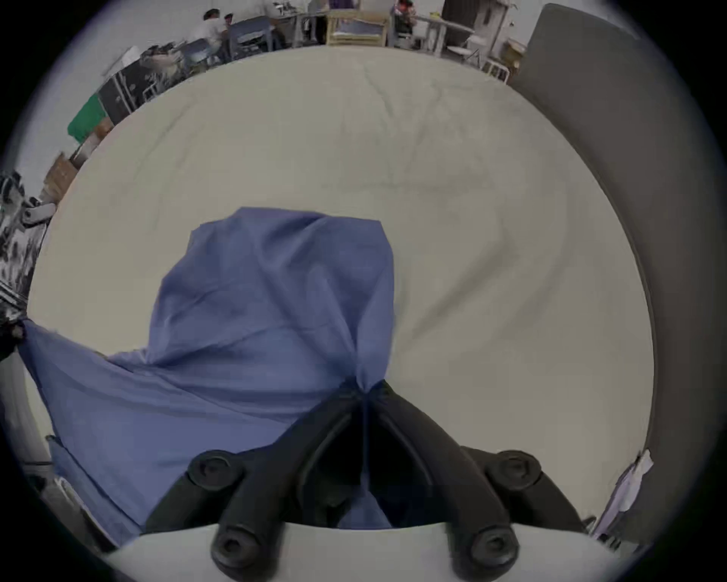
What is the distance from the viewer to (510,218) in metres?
0.180

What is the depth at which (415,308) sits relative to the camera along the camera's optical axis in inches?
5.66

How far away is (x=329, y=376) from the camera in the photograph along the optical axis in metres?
0.165

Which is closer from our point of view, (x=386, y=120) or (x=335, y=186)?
(x=335, y=186)

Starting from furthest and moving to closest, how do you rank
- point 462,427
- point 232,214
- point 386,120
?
point 386,120
point 232,214
point 462,427

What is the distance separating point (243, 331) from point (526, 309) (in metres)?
0.249

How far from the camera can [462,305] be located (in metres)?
0.147

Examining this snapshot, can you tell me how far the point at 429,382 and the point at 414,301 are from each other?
0.056 meters

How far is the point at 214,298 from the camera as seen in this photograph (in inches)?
7.07

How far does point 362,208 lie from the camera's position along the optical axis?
168 mm

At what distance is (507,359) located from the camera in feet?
0.445

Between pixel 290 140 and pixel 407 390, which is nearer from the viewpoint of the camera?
pixel 407 390

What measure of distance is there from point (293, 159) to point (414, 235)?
14.4cm

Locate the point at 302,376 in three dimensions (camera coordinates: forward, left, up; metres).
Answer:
(0.166, 0.051, -0.070)

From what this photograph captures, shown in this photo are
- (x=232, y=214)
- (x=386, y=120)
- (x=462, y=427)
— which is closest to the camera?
(x=462, y=427)

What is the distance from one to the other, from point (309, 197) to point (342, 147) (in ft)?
0.258

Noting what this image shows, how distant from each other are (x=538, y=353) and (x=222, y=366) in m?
0.282

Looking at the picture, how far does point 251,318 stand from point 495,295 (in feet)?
0.684

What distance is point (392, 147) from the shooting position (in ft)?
0.651

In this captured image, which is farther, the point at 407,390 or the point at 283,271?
the point at 283,271

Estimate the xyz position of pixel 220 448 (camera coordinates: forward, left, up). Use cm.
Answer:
(15.5, 15.2, -16.6)

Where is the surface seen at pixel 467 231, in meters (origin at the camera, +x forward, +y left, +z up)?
(0.168, -0.090, 0.052)

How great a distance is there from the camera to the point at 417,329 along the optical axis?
139mm
